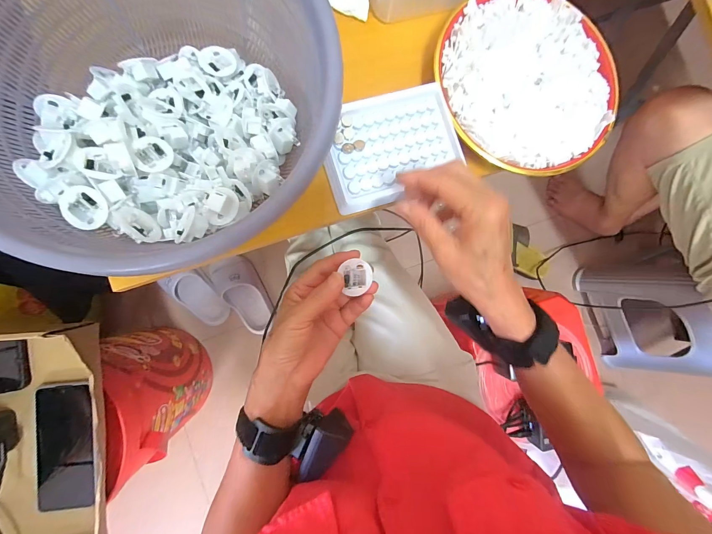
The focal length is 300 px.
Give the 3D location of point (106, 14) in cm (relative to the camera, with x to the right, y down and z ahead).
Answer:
(-23.2, -23.5, 27.8)

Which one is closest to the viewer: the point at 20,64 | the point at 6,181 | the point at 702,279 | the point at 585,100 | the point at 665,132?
the point at 6,181

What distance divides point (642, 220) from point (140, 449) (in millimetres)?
1282

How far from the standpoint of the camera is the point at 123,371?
1.534 feet

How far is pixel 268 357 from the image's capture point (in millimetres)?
257

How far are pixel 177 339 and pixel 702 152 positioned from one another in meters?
1.062

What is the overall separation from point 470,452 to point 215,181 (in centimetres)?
32.8

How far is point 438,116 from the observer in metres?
0.310

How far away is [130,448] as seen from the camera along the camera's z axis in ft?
1.402

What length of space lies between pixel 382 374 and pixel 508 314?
0.780ft

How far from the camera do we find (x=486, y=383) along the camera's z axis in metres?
0.584

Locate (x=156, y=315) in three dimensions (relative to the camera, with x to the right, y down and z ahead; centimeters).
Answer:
(-54.5, 13.3, 81.7)

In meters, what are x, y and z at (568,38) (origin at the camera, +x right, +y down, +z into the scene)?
(0.241, -0.260, 0.341)

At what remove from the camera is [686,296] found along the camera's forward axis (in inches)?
25.35

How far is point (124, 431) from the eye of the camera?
41.9 centimetres

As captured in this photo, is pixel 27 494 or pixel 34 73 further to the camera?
pixel 27 494

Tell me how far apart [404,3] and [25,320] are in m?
0.873

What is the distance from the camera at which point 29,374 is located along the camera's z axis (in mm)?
408

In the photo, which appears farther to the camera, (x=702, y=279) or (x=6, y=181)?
(x=702, y=279)

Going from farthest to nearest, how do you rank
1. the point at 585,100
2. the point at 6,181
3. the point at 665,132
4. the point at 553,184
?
1. the point at 553,184
2. the point at 665,132
3. the point at 585,100
4. the point at 6,181

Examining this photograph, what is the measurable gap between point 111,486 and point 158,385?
15.2 centimetres

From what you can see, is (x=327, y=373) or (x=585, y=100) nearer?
(x=585, y=100)

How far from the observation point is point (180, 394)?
1.927ft
